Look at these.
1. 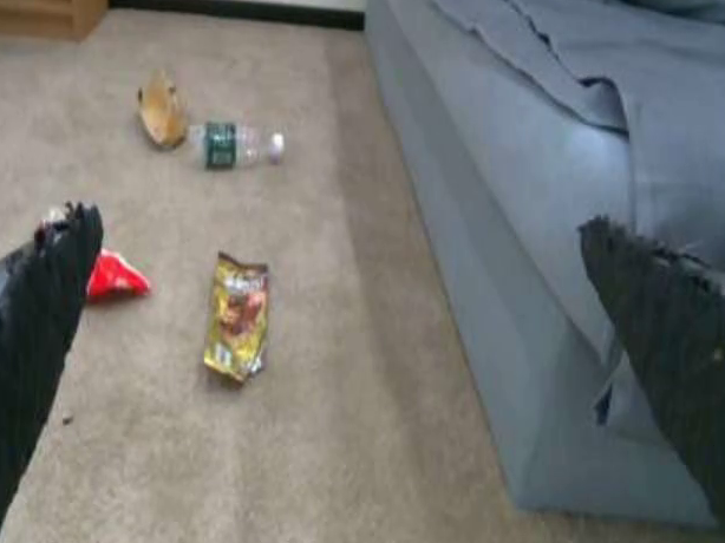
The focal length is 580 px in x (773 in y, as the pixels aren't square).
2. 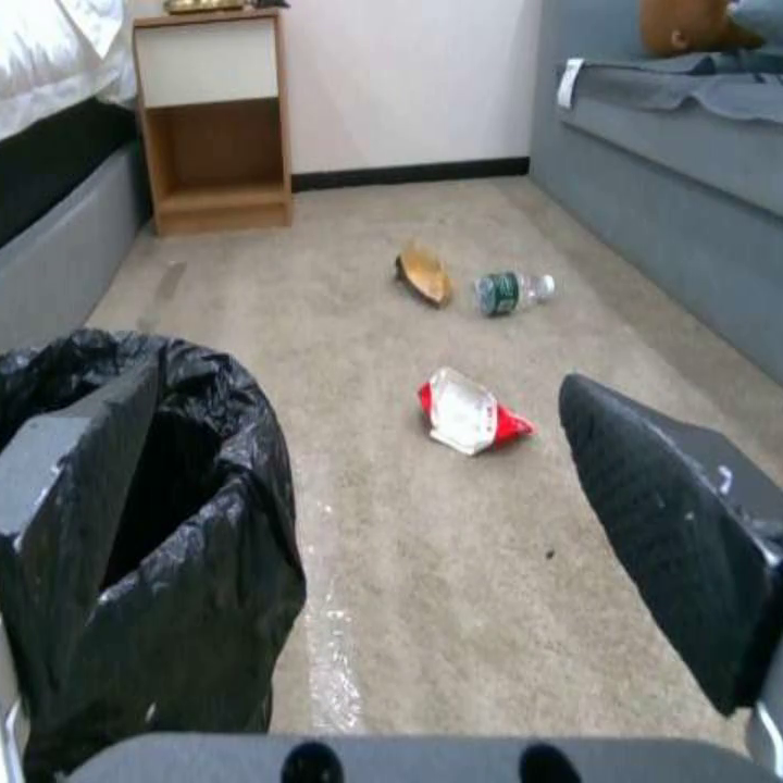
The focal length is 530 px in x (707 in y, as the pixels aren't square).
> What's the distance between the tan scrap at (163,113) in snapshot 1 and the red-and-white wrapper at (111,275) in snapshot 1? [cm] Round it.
45 cm.
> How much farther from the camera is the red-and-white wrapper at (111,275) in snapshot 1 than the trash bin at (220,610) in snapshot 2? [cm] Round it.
50 cm.
